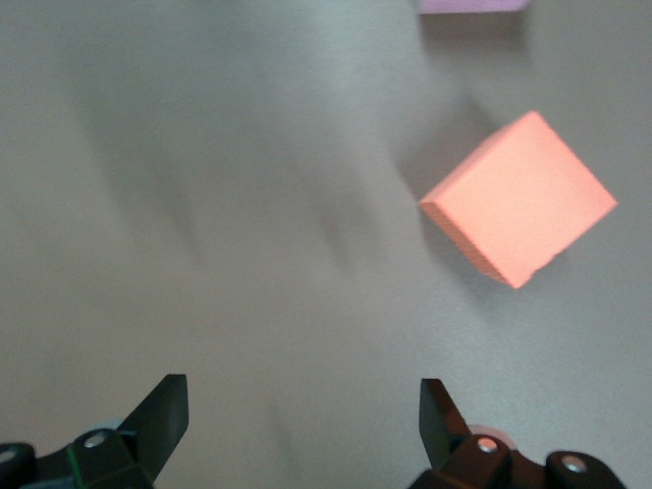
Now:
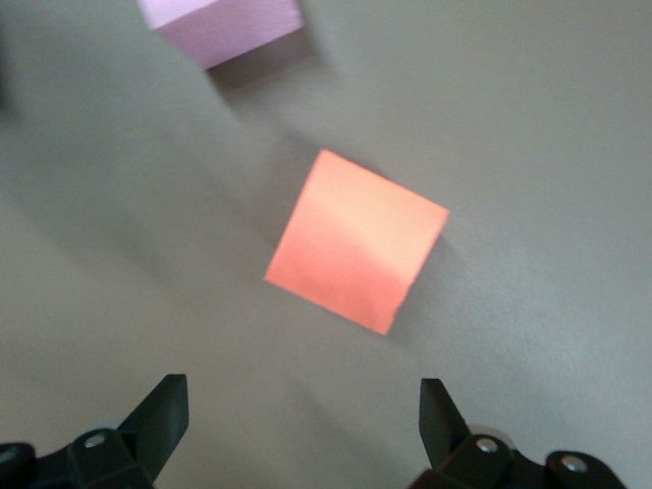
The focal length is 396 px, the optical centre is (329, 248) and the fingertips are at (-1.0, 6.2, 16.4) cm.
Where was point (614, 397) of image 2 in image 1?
out of view
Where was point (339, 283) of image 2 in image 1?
[498, 229]
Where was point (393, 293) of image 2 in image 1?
[540, 256]
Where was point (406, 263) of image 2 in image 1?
[562, 234]
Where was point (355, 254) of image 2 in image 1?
[522, 209]
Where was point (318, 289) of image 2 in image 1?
[478, 228]
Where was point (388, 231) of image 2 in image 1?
[559, 201]
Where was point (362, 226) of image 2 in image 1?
[538, 188]
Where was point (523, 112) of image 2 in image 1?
out of view
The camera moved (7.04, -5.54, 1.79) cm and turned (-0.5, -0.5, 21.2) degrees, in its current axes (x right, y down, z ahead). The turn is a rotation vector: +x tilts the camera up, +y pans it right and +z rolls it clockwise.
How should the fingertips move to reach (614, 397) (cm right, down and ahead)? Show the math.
Match in image 1: out of view, so can't triangulate
Depth ≈ 23.3 cm
Right of the camera ≈ 17.0 cm
Down from the camera ≈ 8.9 cm
From the fingertips = (right, down, depth) - fingertips = (17.0, 8.9, 23.3) - (-1.0, 6.2, 16.4) = (18.0, 2.7, 6.9) cm
If I closed now, would that point be between the fingertips? no
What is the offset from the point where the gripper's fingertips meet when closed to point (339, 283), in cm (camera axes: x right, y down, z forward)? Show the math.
Match in image 1: (498, 229)
Lens distortion: small
With the camera's turn undone = (498, 229) rotated by (0.5, 0.5, -21.2) degrees = (483, 165)
Shift in x = 483 - 339 = 144 px
Pixels from centre = 483 - 329 = 154 px
Depth = (focal length * move right - pixels from centre * move ahead) / shift = (396 * 7.04 - 154 * 1.79) / 144 = (2787.84 - 275.66) / 144 = 2512.18 / 144 = 17.4 cm
Right of the camera = (x - centre x) * depth / focal length = (339 - 329) * 17.4 / 396 = 0.4 cm
Down from the camera = (y - centre y) * depth / focal length = (283 - 248) * 17.4 / 396 = 1.5 cm
From the fingertips = (right, down, depth) - fingertips = (0.4, 1.5, 17.4) - (-1.0, 6.2, 16.4) = (1.4, -4.7, 1.0) cm
If I closed now, would that point be between the fingertips? no
